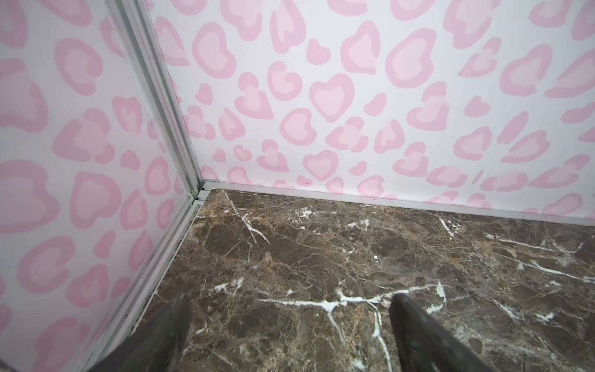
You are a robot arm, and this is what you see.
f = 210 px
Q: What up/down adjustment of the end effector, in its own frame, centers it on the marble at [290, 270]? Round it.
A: down 0.18 metres
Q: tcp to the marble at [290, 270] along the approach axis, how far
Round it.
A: roughly 0.18 metres
